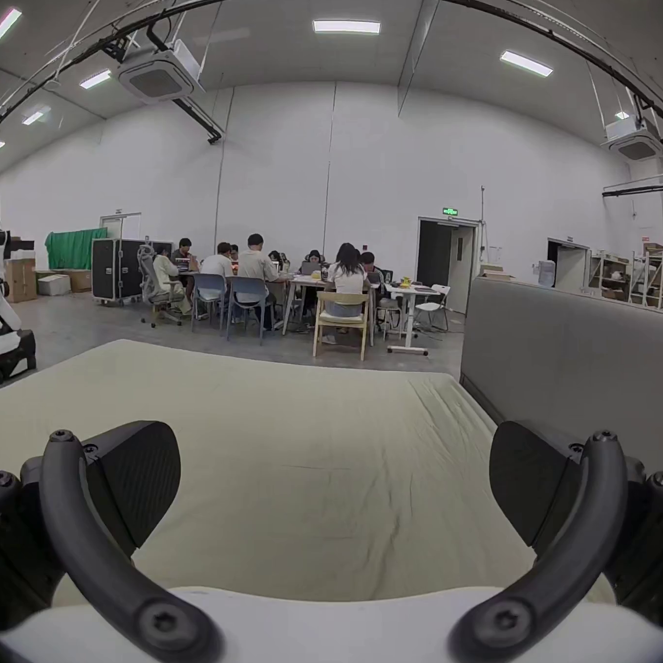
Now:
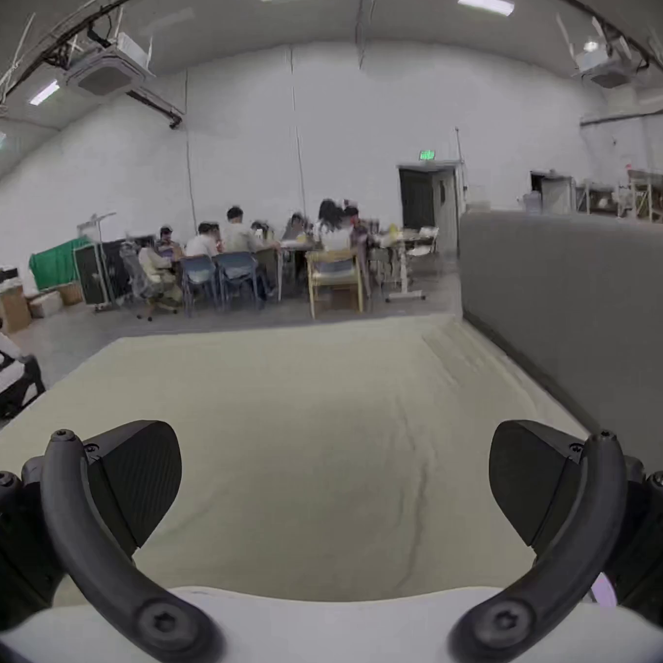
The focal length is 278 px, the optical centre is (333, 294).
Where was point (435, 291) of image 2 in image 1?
[437, 349]
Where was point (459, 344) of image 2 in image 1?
[452, 405]
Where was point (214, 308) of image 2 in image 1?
[218, 328]
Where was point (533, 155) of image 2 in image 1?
[553, 222]
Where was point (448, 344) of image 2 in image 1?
[441, 403]
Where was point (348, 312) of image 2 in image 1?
[349, 356]
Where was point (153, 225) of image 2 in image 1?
[174, 235]
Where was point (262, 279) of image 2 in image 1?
[270, 309]
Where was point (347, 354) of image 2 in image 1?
[342, 398]
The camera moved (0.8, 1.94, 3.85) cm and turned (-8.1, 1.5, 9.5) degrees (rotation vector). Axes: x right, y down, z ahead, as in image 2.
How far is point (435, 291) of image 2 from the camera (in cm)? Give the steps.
Same point in image 1: (437, 349)
Lens distortion: small
Corrected for the turn = (437, 349) rotated by (8.1, -1.5, -9.5) degrees = (432, 292)
Disparity in x = 432 - 435 = -3 px, too small to triangulate
Depth by eye: about 355.7 cm
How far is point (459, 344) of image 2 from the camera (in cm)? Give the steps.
Same point in image 1: (452, 405)
Lens distortion: too large to triangulate
Depth by eye: about 101.4 cm
